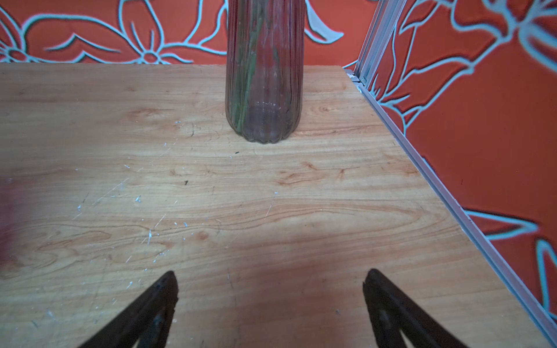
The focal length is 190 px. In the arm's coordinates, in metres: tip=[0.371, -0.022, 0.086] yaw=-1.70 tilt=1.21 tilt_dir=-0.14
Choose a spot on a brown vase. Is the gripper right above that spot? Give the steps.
Brown vase: pixel (263, 75)
Spot straight below the gripper: (266, 308)
Offset right in the picture ≈ -0.008 m
Offset up in the picture ≈ 0.179 m
Picture right, in the arm's axes = (cos(yaw), sin(yaw)) = (cos(-1.70), sin(-1.70)) = (-0.129, -0.992)
Picture up, in the arm's axes = (-sin(yaw), cos(yaw)) = (0.992, -0.129)
Move = offset right × picture right + offset up × picture up = -0.008 × (-0.129, -0.992) + 0.179 × (0.992, -0.129) = (0.179, -0.015) m
Target = tip + move = (0.371, -0.022) + (0.179, -0.015) = (0.550, -0.037) m
Distance to move = √(0.179² + (-0.015)²) = 0.180 m
Lined up (within 0.02 m)? 0.180 ≥ 0.02, so no
